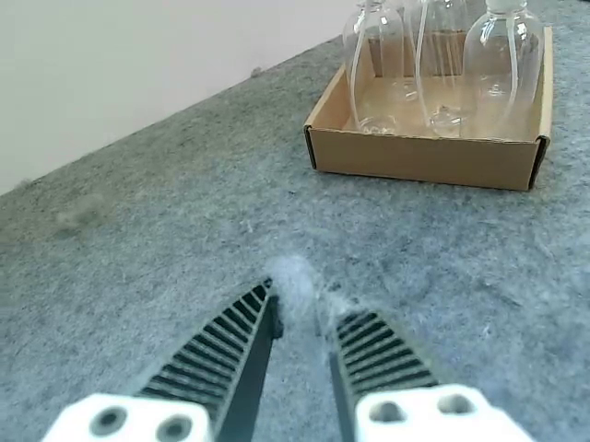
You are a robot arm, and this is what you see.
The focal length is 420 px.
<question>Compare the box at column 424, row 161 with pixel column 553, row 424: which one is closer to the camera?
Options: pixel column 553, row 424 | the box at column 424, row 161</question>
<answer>pixel column 553, row 424</answer>
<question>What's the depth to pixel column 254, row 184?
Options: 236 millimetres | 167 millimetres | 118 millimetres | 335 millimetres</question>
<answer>335 millimetres</answer>
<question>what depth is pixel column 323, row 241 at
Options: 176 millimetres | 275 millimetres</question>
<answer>275 millimetres</answer>
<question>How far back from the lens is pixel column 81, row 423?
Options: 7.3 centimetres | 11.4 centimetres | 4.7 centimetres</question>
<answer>7.3 centimetres</answer>
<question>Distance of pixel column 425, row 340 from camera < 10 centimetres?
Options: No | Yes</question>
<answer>No</answer>
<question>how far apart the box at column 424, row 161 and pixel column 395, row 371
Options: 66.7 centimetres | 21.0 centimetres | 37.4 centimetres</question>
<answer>21.0 centimetres</answer>
